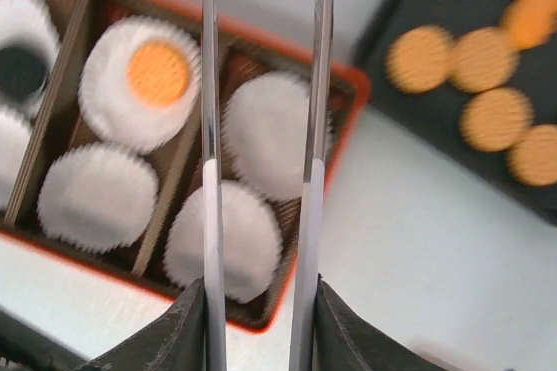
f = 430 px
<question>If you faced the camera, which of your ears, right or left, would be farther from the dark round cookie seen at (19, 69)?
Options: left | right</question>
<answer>left</answer>
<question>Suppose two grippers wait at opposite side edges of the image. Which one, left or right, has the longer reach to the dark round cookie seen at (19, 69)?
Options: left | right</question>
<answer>right</answer>
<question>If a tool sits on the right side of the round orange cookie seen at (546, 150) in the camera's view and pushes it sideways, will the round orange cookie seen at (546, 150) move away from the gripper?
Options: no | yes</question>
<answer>no</answer>
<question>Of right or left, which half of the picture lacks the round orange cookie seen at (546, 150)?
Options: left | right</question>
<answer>left</answer>
